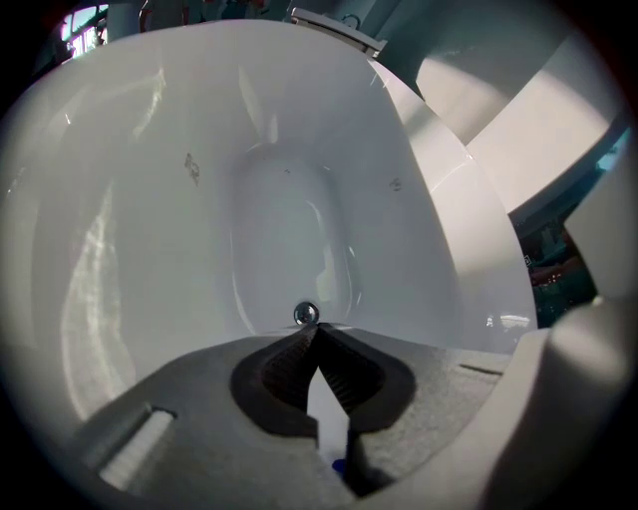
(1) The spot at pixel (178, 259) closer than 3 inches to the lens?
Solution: no
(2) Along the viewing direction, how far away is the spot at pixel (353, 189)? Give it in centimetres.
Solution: approx. 51.5 centimetres
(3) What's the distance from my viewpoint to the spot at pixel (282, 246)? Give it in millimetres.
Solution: approx. 438 millimetres
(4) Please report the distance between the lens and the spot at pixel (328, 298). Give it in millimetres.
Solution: approx. 422 millimetres
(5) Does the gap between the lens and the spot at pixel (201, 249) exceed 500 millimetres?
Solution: no
